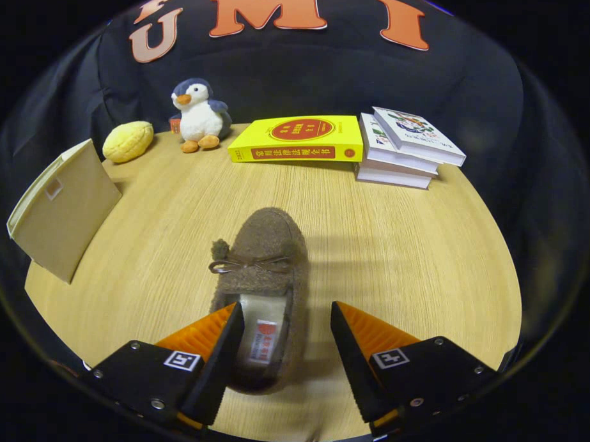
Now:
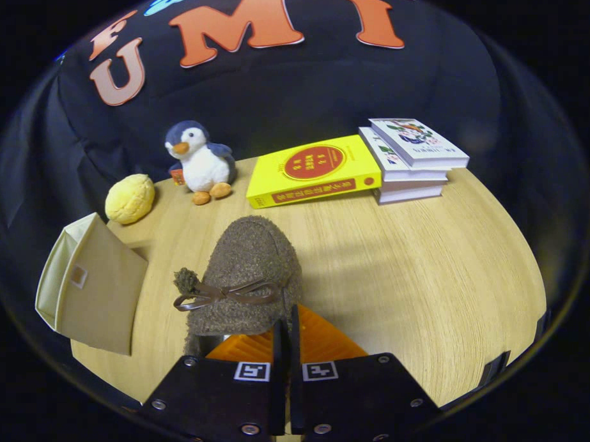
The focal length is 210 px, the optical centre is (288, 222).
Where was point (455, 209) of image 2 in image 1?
[438, 204]
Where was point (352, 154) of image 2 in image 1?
[341, 128]
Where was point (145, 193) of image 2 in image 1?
[142, 137]
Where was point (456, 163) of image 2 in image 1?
[449, 159]
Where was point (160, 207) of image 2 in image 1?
[153, 152]
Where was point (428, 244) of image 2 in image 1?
[396, 227]
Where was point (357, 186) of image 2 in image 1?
[336, 155]
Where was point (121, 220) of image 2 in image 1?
[114, 157]
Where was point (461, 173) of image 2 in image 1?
[454, 172]
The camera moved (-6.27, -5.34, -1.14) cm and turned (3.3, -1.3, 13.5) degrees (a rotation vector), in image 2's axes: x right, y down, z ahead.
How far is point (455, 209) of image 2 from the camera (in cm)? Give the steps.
Match in image 1: (438, 204)
Lens distortion: too large to triangulate
Estimated depth ≈ 30.8 cm
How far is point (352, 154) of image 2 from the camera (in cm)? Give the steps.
Match in image 1: (341, 128)
Lens distortion: too large to triangulate
Estimated depth ≈ 38.7 cm
